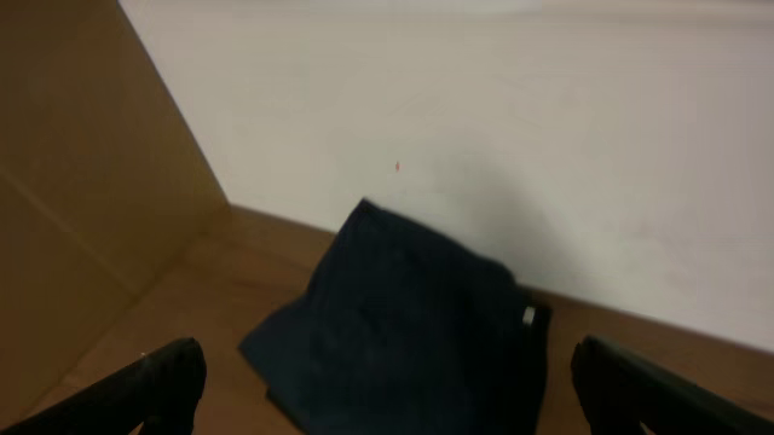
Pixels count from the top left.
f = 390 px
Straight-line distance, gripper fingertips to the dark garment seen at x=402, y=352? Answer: 351 millimetres.
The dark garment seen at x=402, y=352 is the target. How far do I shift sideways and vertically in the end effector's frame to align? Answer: Right: 14 millimetres, down: 247 millimetres.
